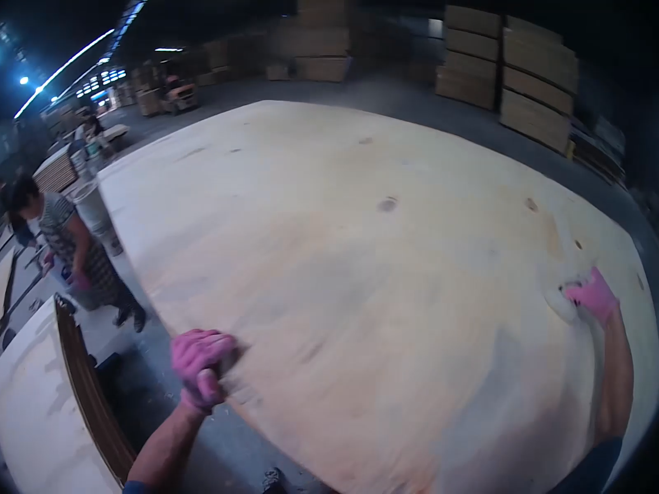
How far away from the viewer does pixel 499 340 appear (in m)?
0.311

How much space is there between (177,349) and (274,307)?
0.537ft

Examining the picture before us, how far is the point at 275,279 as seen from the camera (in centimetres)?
42.3

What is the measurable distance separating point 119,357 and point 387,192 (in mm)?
2068

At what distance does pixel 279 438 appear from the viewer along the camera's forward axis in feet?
0.759

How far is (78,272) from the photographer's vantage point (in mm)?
1020

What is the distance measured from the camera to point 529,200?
0.637 m

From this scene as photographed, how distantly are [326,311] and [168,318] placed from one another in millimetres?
266

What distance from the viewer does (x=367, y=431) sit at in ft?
0.784

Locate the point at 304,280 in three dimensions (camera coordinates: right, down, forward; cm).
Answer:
(-4.2, 5.7, 42.0)

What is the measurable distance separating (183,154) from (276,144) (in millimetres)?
383

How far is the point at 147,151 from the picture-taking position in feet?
2.918

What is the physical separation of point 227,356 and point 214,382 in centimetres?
5.1

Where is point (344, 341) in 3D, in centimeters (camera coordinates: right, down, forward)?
(2.2, 13.1, 33.2)

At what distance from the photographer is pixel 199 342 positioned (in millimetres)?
296

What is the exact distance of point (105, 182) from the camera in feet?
2.425

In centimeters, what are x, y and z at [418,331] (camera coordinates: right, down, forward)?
(13.0, 12.2, 33.5)
